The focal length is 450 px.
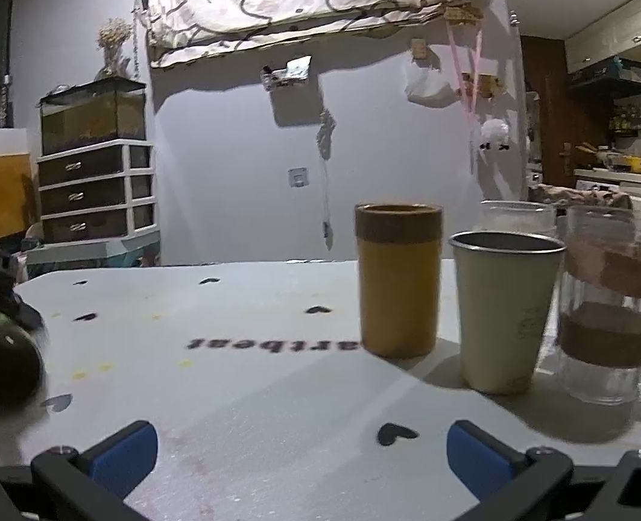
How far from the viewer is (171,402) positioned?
29.0cm

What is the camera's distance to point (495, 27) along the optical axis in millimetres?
1099

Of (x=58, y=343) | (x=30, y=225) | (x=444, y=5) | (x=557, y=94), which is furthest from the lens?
(x=557, y=94)

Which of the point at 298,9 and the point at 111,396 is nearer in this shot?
the point at 111,396

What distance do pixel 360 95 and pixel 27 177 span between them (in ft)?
3.897

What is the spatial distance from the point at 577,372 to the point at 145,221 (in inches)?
49.13

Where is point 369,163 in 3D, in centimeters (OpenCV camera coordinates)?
(13.8, -27.7, 124.9)

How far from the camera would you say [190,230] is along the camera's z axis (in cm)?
136.0

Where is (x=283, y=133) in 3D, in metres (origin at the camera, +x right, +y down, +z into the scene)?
(-0.104, -0.369, 1.263)

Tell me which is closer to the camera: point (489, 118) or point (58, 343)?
point (58, 343)

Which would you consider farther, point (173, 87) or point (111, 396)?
point (173, 87)

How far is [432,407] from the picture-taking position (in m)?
0.272

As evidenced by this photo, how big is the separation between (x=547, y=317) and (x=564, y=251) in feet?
0.147

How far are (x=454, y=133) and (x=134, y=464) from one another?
1.239 m

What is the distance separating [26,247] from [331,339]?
1246 millimetres

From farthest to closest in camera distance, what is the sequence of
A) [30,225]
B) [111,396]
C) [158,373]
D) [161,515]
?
1. [30,225]
2. [158,373]
3. [111,396]
4. [161,515]

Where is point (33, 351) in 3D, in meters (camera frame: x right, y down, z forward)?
(-0.194, 0.056, 0.254)

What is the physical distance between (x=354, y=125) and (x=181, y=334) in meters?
0.956

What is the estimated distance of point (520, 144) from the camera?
116.7cm

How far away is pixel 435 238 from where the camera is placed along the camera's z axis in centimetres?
33.6

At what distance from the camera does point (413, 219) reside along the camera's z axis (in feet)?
1.072

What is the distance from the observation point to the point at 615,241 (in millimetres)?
233

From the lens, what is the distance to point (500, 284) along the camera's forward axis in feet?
0.846
